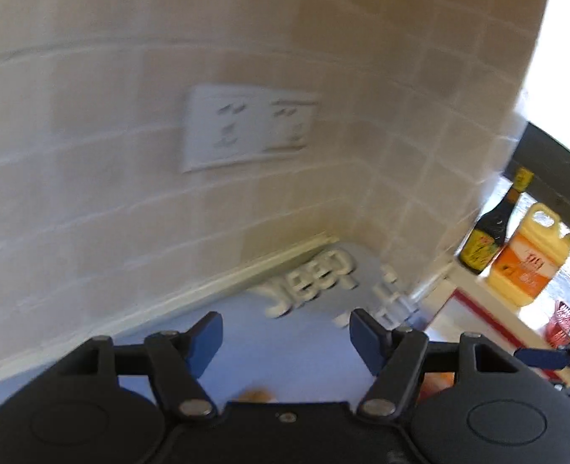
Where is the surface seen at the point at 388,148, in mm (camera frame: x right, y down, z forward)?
(164, -134, 470)

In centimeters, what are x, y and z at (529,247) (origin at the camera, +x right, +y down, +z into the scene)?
(52.3, 2.8, 52.3)

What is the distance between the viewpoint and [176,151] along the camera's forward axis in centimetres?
28.8

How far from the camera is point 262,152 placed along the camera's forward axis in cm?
36.7

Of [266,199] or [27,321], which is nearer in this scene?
[27,321]

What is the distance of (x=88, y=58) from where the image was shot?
0.591 feet

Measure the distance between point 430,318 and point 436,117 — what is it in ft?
1.108

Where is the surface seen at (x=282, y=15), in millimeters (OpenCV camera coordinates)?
(-4, -223, 268)

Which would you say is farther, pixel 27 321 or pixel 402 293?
pixel 402 293

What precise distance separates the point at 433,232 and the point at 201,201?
339 mm

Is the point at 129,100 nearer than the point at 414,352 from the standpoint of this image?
No

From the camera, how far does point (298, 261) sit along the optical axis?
0.520m

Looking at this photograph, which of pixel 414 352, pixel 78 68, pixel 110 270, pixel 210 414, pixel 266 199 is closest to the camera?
pixel 210 414

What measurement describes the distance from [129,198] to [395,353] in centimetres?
27.8

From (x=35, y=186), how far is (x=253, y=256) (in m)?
0.331

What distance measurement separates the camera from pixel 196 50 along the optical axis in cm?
24.0

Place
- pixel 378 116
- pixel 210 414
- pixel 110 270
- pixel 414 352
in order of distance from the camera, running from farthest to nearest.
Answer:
pixel 378 116 > pixel 110 270 > pixel 414 352 > pixel 210 414

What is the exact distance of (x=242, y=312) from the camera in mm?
425

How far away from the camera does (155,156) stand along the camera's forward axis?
277mm

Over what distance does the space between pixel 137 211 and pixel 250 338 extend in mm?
217

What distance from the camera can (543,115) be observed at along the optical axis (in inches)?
19.43

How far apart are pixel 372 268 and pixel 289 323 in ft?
0.585

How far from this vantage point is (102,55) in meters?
0.187
